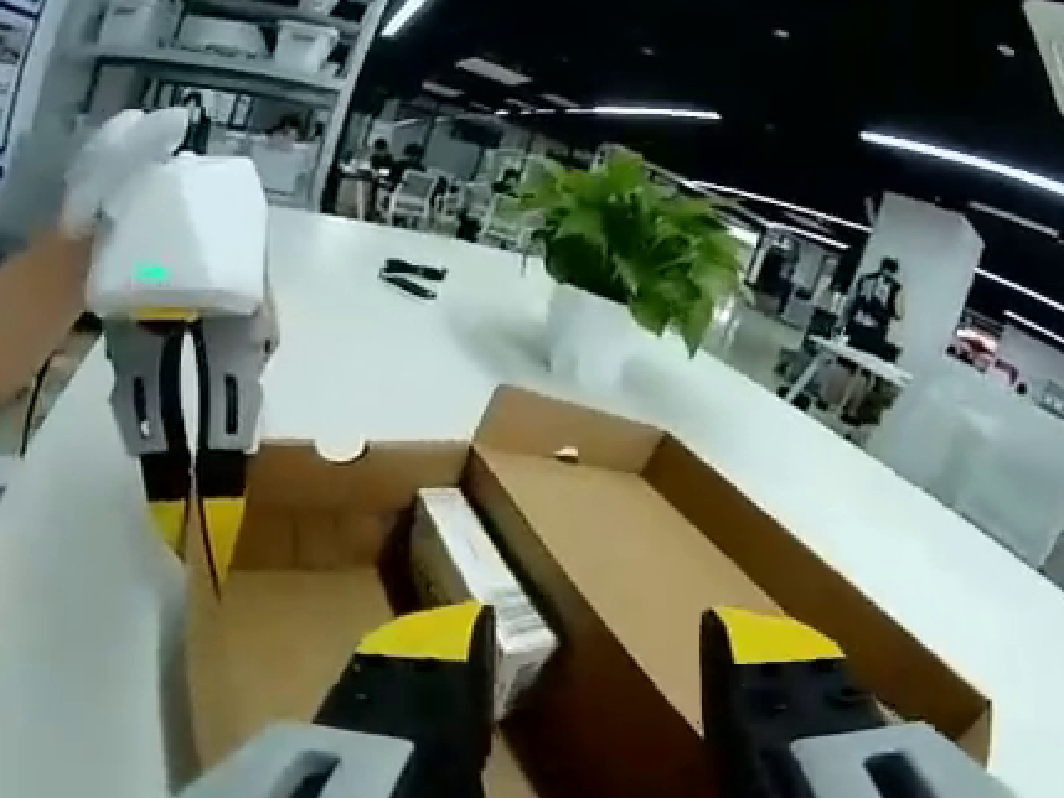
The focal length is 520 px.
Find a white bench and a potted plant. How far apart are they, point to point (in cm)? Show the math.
White bench: pixel (911, 591), depth ≈ 45.9 cm
Potted plant: pixel (643, 256), depth ≈ 68.2 cm
Gap across the image ≈ 48.8 cm
Depth gap = 68.2 - 45.9 = 22.3 cm
Total distance = sqrt(gap across the image^2 + depth gap^2) = sqrt(48.8^2 + 22.3^2) = 53.7 cm
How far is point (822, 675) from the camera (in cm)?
7.7
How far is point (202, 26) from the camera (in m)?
2.195
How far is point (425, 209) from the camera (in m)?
4.951
